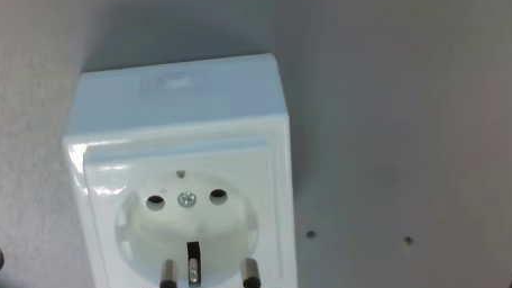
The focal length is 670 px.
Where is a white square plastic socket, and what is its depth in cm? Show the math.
Location: (177, 146)
Edge pixels: (75, 193), (290, 173)
Span in the image = sqrt((290 - 75)**2 + (193 - 173)**2) = 216 px
True span ~ 5.9 cm
Depth = focal length * true span / span in the image = 670 * 5.9 / 216 = 18.3 cm
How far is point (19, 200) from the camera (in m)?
0.242
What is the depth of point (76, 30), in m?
0.210
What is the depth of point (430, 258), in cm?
25.3
